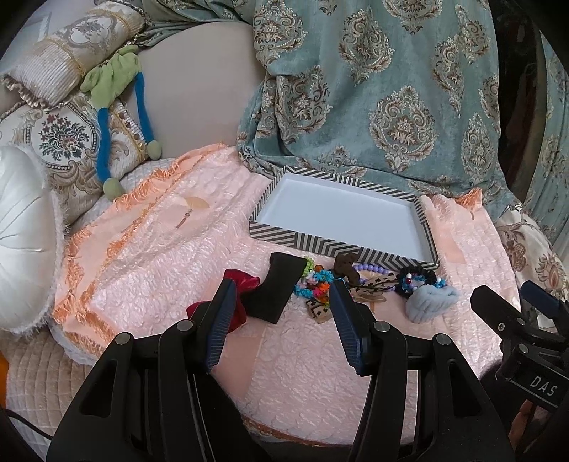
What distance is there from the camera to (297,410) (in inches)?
7.41

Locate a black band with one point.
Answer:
[276,288]

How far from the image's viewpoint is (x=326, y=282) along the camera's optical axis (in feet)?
0.873

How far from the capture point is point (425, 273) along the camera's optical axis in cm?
29.0

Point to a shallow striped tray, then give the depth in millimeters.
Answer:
[306, 241], 333 millimeters

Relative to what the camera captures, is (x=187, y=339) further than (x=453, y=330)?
No

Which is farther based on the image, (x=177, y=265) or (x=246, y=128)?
(x=246, y=128)

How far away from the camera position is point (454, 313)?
0.791 feet

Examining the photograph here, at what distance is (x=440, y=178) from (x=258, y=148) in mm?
542

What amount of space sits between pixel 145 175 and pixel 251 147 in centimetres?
35.0

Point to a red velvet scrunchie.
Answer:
[239, 279]

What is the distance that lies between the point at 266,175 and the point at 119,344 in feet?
1.694

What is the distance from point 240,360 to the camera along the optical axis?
8.81 inches

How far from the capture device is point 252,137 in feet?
1.895

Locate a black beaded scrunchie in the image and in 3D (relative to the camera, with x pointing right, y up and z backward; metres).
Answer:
(417, 280), at (0.211, -0.075, -0.288)

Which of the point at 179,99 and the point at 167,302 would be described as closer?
the point at 167,302

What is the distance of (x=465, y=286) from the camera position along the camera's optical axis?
0.950 feet

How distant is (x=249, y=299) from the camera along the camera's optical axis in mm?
253

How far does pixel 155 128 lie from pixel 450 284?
979 millimetres

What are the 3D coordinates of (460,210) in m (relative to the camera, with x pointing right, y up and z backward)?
(0.489, 0.060, -0.449)

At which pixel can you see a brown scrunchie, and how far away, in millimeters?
(346, 267), 282 millimeters

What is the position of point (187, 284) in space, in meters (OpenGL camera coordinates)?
(-0.130, -0.072, -0.278)

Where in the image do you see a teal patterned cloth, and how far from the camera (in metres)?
(373, 89), 0.477 metres
